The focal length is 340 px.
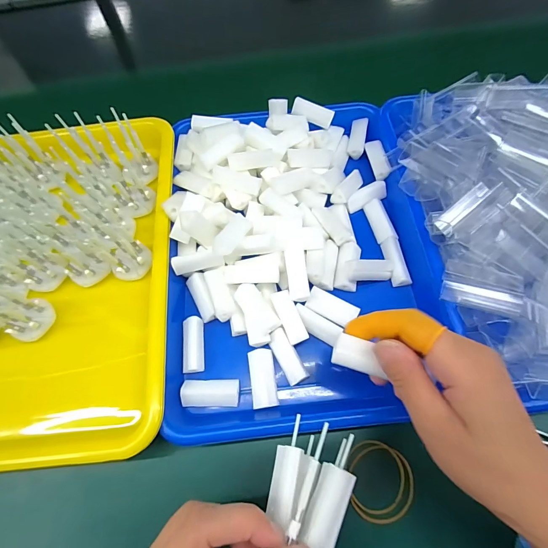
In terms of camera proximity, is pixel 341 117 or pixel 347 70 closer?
pixel 341 117

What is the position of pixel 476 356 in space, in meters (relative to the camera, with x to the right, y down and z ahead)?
(0.109, 0.045, 0.181)

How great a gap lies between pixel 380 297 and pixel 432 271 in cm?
5.0

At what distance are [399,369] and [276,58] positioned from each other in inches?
87.28

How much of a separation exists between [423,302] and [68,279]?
329 millimetres

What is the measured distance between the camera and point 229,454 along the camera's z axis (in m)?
0.275

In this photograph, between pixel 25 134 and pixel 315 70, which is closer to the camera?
pixel 25 134

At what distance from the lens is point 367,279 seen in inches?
12.47

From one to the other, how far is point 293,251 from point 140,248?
0.145 meters

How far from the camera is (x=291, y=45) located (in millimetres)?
1950

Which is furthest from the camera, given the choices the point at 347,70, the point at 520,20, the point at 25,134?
the point at 347,70

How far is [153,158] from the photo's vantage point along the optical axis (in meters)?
0.365

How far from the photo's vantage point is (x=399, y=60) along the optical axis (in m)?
1.889

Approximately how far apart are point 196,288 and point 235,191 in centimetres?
10.2

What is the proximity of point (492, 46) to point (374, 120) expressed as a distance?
1.807 metres

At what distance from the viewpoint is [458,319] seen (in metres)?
0.270

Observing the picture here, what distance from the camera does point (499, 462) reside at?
16.8cm

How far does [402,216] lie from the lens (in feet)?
1.097

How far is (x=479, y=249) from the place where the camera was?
0.278 metres

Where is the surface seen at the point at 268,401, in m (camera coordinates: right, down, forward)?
(-0.004, 0.101, 0.264)

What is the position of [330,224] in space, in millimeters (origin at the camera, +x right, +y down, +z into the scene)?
(54, -47, 322)

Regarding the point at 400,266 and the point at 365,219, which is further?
the point at 365,219

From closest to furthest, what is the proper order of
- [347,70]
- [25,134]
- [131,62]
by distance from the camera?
[25,134] → [131,62] → [347,70]
